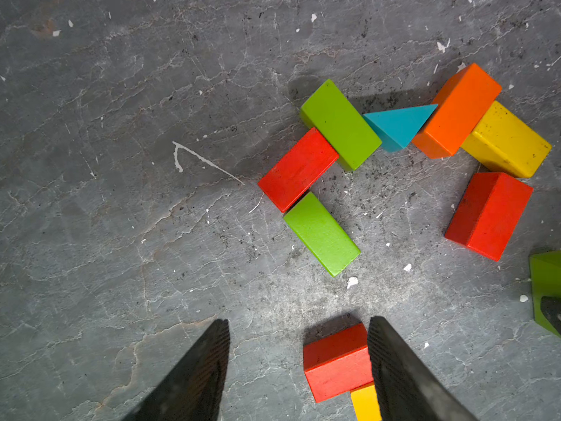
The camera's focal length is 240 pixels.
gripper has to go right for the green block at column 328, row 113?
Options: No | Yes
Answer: Yes
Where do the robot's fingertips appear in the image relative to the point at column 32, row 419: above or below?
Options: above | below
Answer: above
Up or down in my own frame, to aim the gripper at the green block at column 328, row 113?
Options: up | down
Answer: up
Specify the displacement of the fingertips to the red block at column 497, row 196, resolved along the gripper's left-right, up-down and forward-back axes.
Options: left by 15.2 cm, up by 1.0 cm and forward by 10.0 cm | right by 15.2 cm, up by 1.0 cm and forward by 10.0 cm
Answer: right by 15.2 cm, up by 1.0 cm and forward by 10.0 cm
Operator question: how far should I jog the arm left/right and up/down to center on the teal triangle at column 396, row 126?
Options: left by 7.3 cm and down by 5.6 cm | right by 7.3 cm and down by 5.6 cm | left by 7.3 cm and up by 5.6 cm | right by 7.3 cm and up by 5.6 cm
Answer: right by 7.3 cm and up by 5.6 cm
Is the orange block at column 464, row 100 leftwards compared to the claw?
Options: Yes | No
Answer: No
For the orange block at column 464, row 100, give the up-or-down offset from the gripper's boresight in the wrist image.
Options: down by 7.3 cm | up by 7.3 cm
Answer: up by 7.3 cm
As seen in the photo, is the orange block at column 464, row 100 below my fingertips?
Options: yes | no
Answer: no
